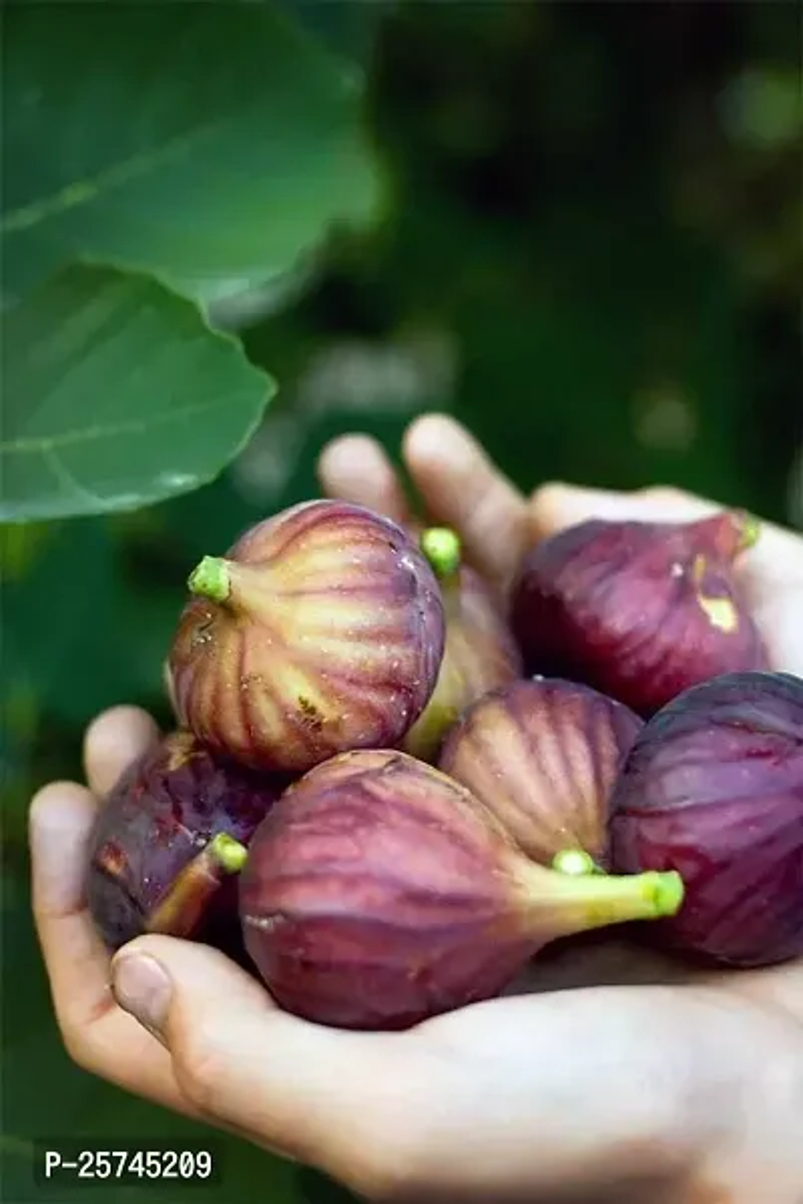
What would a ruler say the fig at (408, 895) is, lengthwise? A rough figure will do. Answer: 72 mm.
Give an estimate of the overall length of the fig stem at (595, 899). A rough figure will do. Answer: 26 mm.
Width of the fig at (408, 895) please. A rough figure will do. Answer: 44 mm.
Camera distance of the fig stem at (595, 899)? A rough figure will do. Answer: 421 mm.
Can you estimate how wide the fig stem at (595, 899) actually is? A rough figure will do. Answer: 9 mm.
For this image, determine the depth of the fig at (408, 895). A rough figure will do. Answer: 414 mm.
